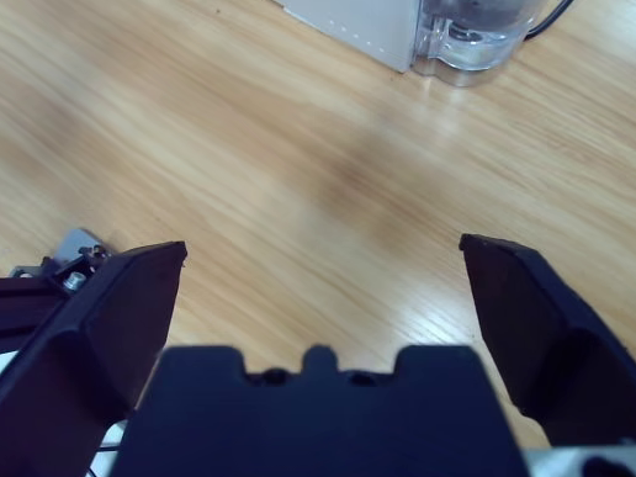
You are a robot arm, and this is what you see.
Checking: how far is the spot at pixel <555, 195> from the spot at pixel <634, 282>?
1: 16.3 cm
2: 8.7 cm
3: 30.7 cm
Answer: 2
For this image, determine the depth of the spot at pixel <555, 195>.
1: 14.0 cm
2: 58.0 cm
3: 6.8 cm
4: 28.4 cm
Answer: 4
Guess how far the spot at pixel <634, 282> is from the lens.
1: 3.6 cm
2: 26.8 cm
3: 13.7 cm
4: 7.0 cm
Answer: 2
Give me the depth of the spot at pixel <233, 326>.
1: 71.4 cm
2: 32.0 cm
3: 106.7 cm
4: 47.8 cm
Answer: 2
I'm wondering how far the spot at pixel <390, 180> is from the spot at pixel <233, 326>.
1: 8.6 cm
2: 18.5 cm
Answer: 2
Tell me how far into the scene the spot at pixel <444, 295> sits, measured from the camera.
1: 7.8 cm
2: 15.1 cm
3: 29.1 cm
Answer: 3
